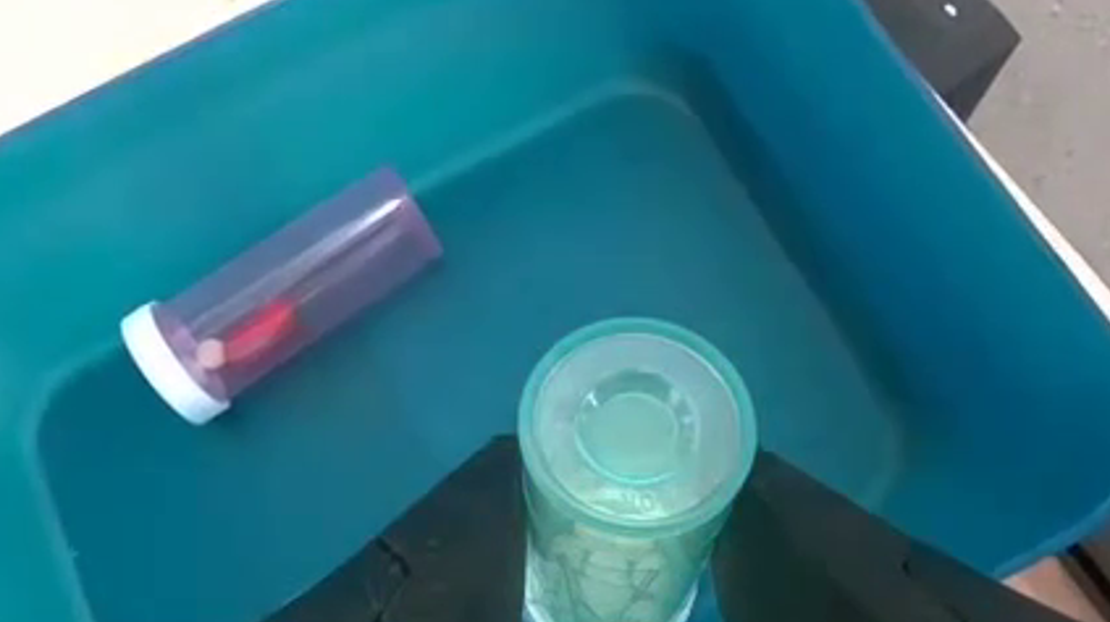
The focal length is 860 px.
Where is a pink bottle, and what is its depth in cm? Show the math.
Pixel: (276, 295)
Opposite edges: (147, 382), (415, 203)
Size in pixels = √((415 − 147)² + (382 − 203)²) = 322 px
True size ≈ 6.3 cm
Depth = focal length × true size / size in pixels = 860 × 6.3 / 322 = 16.8 cm
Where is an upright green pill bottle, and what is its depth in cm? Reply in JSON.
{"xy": [631, 481], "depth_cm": 7.8}
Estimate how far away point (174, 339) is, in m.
0.165
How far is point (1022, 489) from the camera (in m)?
0.122
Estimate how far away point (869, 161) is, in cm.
14.4
